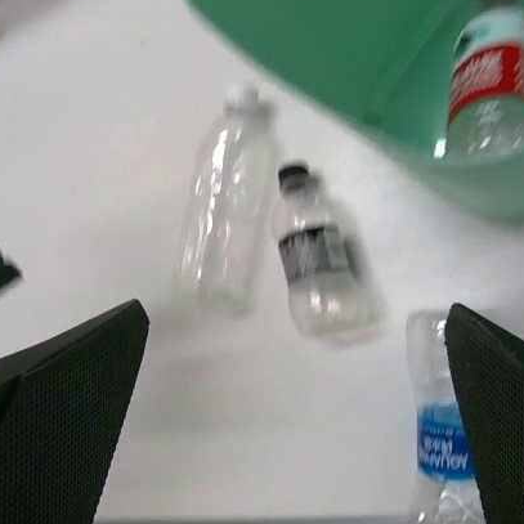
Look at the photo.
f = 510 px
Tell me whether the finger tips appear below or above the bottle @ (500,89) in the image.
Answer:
Below
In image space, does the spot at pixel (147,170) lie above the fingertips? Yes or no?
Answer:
Yes
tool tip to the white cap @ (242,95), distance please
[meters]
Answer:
About 0.378 m
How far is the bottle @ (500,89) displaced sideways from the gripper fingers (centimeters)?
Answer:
11.5 cm to the right
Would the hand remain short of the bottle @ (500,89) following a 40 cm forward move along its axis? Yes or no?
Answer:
No
